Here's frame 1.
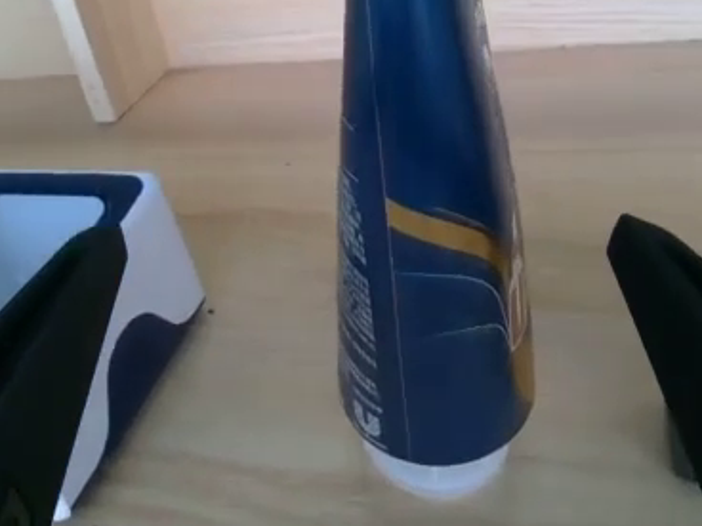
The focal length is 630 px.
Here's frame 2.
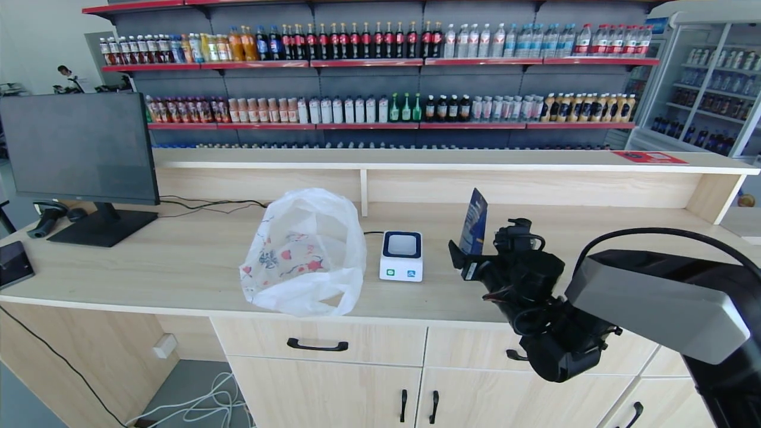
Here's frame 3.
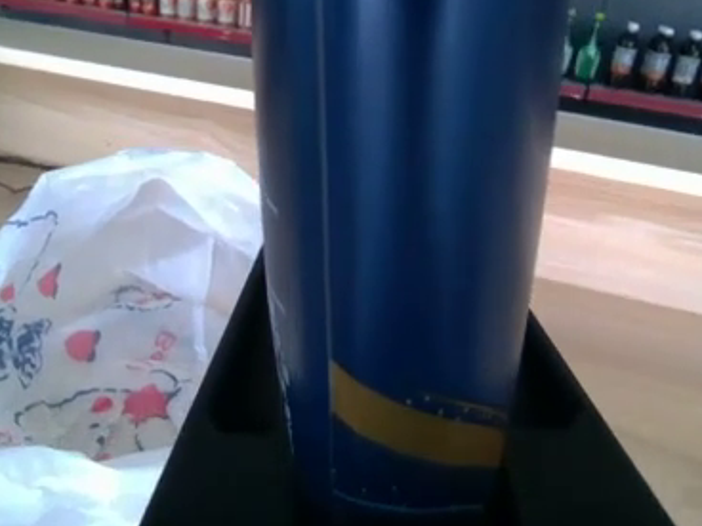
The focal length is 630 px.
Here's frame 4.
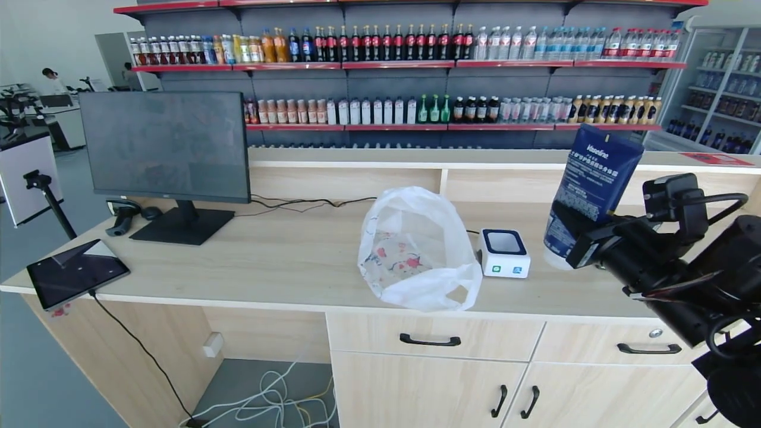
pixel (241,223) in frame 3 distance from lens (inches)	19
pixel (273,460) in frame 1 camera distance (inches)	8
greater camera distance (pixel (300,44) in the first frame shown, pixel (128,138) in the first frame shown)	pixel (300,44) in the first frame shown
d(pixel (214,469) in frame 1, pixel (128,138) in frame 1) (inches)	12
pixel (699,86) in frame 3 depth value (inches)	76
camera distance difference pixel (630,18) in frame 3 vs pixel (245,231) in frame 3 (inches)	62
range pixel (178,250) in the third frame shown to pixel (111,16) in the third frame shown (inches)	86
